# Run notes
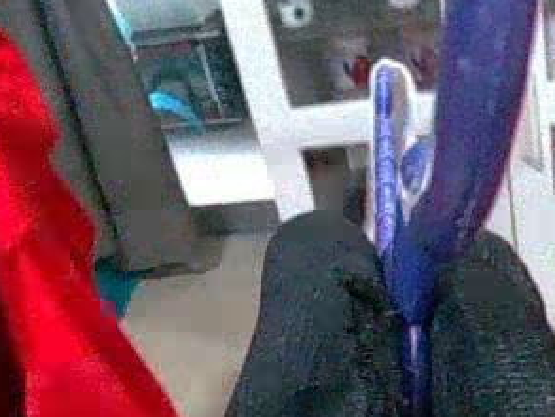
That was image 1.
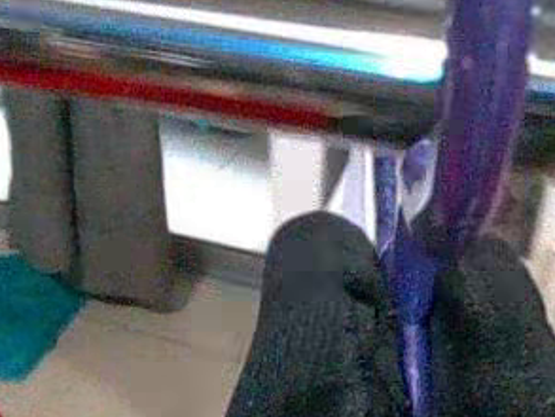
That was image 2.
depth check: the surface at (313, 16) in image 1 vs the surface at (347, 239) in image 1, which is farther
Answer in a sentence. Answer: From the camera's viewpoint, the farther of the surface at (313, 16) in image 1 and the surface at (347, 239) in image 1 is the surface at (313, 16) in image 1.
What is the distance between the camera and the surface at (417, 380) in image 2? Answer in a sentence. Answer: In camera coordinates, the surface at (417, 380) in image 2 has a depth of 69 mm.
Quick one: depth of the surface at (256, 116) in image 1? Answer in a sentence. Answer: The surface at (256, 116) in image 1 appears at a camera distance of 1054 mm.
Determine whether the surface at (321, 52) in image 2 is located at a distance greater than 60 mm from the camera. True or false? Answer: True
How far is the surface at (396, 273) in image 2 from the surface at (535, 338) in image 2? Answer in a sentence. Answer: The direct distance between the surface at (396, 273) in image 2 and the surface at (535, 338) in image 2 works out to 15 mm.
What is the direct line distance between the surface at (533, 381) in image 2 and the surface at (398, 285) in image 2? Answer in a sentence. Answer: A straight line from the surface at (533, 381) in image 2 to the surface at (398, 285) in image 2 would be 17 mm long.
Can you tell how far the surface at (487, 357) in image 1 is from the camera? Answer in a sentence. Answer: Along the camera's viewing axis, the surface at (487, 357) in image 1 is 65 mm out.
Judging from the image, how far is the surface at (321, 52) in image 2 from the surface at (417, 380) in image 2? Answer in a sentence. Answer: As the crow flies, the surface at (321, 52) in image 2 to the surface at (417, 380) in image 2 is 44 mm.
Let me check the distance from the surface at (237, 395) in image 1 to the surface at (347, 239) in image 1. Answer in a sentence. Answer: The surface at (237, 395) in image 1 and the surface at (347, 239) in image 1 sit about 23 mm from each other.
